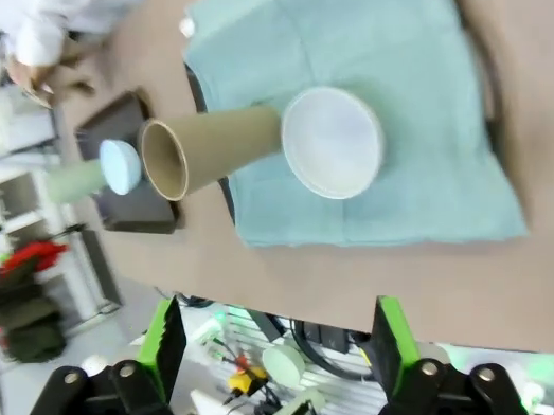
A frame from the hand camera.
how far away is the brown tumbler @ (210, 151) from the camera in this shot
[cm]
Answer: ~38.7 centimeters
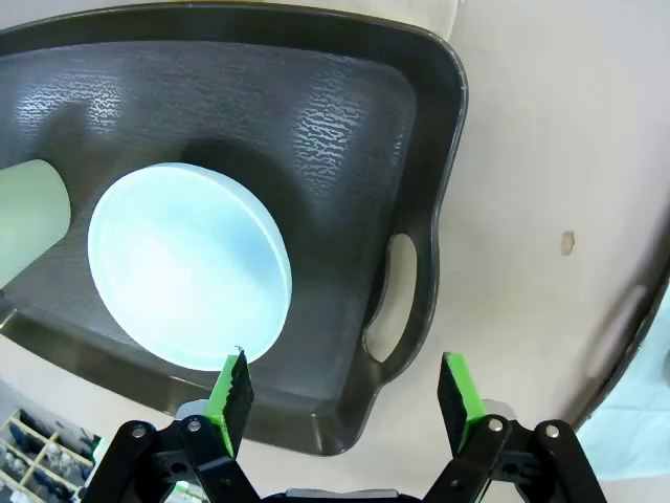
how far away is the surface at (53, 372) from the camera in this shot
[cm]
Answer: ~33.0 centimeters
